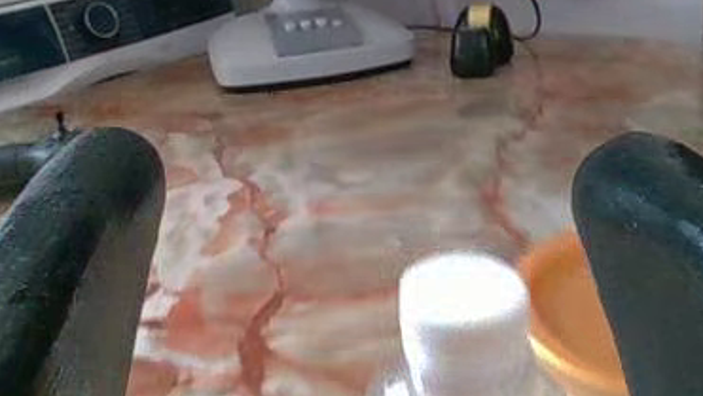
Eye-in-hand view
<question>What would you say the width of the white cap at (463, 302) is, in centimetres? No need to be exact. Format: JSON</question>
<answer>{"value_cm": 3}</answer>
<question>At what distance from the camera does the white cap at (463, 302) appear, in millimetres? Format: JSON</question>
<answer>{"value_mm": 171}</answer>
